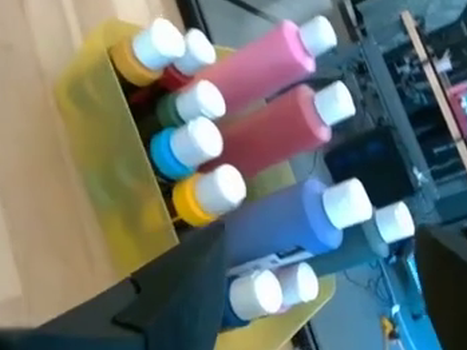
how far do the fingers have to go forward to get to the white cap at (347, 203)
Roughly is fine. 15 centimetres.
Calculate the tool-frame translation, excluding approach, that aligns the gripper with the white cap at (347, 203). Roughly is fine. The gripper should go 3 centimetres right and 6 centimetres down.
